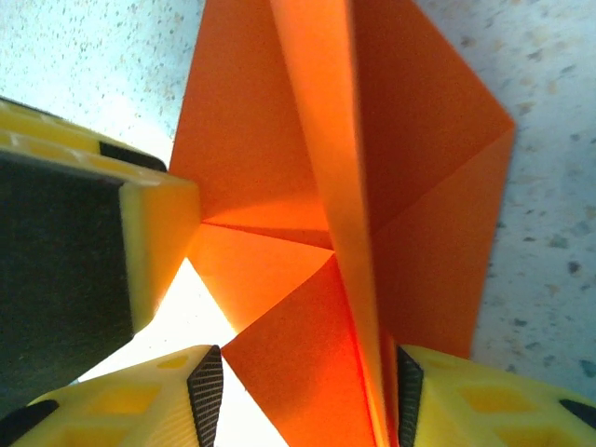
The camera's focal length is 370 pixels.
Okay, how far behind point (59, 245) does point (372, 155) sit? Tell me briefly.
Something like 0.030 metres.

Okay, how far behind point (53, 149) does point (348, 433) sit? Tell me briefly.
Something like 0.030 metres.

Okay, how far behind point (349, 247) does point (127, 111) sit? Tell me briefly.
Something like 0.095 metres.

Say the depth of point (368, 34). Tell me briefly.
It's 0.090 metres away.

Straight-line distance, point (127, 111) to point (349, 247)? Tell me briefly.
My estimate is 0.155 metres.

